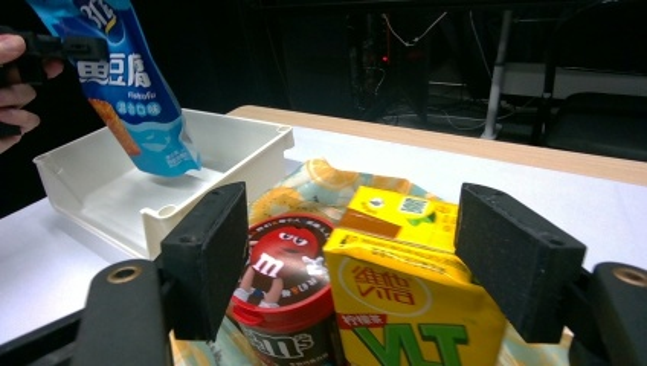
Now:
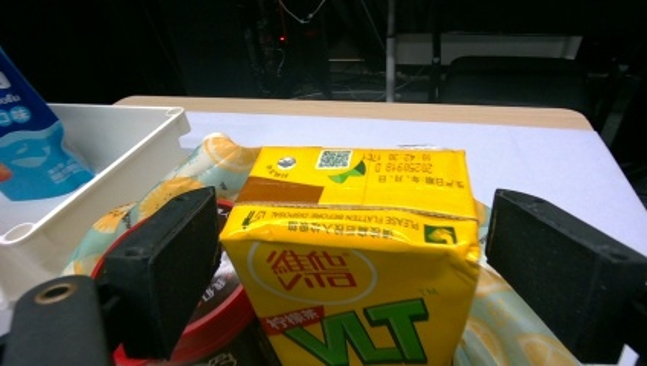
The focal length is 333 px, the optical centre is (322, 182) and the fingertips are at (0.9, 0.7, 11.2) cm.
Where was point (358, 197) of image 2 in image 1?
[425, 239]
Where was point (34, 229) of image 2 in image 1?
[176, 210]
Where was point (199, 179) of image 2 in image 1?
[298, 190]
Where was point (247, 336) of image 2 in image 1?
[323, 326]
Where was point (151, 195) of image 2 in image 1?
[262, 198]
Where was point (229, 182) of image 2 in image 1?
[321, 196]
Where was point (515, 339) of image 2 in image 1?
out of view
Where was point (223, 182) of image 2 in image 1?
[316, 195]
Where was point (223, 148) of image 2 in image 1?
[320, 168]
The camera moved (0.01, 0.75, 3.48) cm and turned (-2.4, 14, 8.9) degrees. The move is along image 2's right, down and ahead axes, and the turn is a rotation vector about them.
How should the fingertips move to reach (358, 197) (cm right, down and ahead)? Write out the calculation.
In image 1: (425, 239)
Lens distortion: small
Corrected for the turn = (425, 239) rotated by (2.4, -14, -8.9) degrees = (347, 213)
Shift in y = 213 - 197 = 16 px
Pixels from centre = 213 - 182 = 31 px
Depth = (focal length * move down - pixels from centre * move ahead) / shift = (333 * 0.75 - 31 * 3.48) / 16 = (249.75 - 107.88) / 16 = 141.87 / 16 = 8.9 cm
Right of the camera = (x - centre x) * depth / focal length = (358 - 322) * 8.9 / 333 = 1.0 cm
Down from the camera = (y - centre y) * depth / focal length = (197 - 182) * 8.9 / 333 = 0.4 cm
Offset = (right, down, depth) - fingertips = (1.0, 0.4, 8.9) - (0.9, 0.7, 11.2) = (0.1, -0.3, -2.3) cm
If I closed now, would that point be between the fingertips? yes
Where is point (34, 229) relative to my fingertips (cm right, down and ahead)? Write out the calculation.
In image 1: (176, 210)
Lens distortion: small
Corrected for the turn = (176, 210) rotated by (2.4, -14, -8.9) degrees = (73, 232)
Shift in x = 73 - 34 = 39 px
Pixels from centre = 73 - 322 = -249 px
Depth = (focal length * move right - pixels from centre * move ahead) / shift = (333 * 0.01 - (-249) * 3.48) / 39 = (3.33 - (-866.52)) / 39 = 869.85 / 39 = 22.3 cm
Right of the camera ≈ -19.6 cm
Down from the camera ≈ 3.2 cm
Offset = (right, down, depth) - fingertips = (-19.6, 3.2, 22.3) - (0.9, 0.7, 11.2) = (-20.5, 2.5, 11.1) cm
If I closed now, would that point be between the fingertips? no
